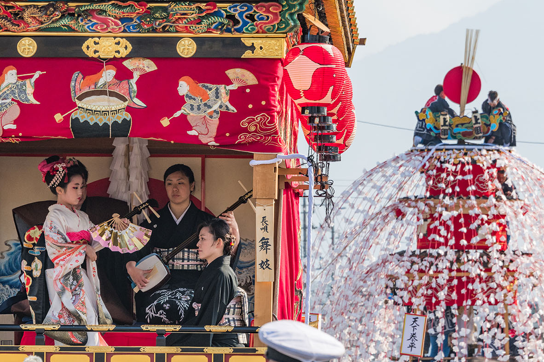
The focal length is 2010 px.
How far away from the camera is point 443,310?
89.3ft

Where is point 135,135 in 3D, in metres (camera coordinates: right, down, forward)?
(-1.18, -0.39, 17.34)

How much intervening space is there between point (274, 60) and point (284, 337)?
10273mm

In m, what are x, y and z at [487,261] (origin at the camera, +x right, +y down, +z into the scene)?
(2.92, 1.09, 27.34)

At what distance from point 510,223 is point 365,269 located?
2111 mm

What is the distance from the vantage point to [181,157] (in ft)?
66.2

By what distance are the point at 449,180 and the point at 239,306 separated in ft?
34.8

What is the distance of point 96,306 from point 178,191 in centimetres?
183

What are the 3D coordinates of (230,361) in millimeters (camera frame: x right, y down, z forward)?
(-337, 1467, 16334)

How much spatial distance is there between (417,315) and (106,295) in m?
3.03

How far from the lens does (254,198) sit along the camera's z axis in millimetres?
17394

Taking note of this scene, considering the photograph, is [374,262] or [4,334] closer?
[4,334]

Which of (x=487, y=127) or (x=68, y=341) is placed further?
(x=487, y=127)

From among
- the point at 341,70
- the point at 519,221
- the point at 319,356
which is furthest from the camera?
the point at 519,221

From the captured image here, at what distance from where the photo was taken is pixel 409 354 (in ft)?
60.8

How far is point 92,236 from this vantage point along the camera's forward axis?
18260mm

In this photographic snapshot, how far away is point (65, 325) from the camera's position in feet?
54.6

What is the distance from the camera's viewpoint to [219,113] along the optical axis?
17119mm

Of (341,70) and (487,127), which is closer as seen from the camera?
(341,70)

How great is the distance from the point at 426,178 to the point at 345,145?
6338 mm

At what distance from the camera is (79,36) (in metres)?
17.4

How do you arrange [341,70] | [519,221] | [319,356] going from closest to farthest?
[319,356] → [341,70] → [519,221]

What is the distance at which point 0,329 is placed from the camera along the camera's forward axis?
645 inches
